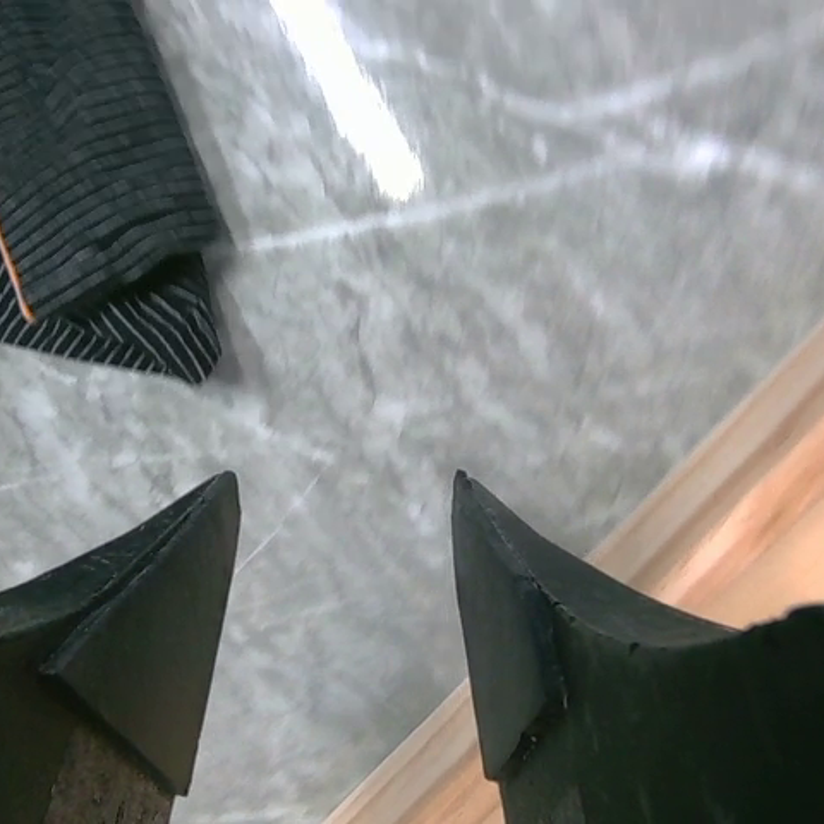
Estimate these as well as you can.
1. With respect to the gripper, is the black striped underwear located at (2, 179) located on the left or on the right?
I'm going with left.
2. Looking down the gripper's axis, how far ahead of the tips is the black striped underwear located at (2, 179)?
The black striped underwear located at (2, 179) is 13.9 centimeters ahead.
